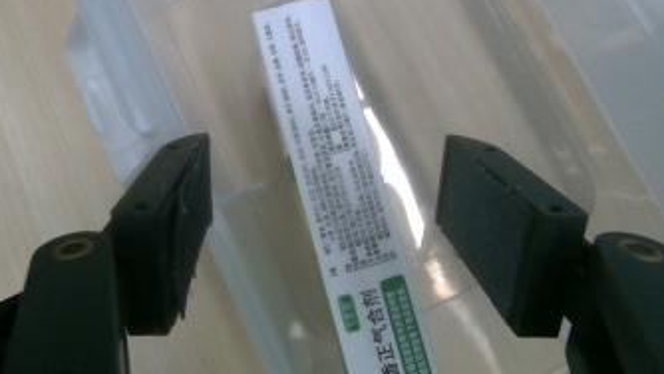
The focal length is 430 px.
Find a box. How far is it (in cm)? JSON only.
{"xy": [332, 195], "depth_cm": 13.8}
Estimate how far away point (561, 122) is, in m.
0.240
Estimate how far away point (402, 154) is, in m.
0.238
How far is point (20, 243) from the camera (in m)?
0.231
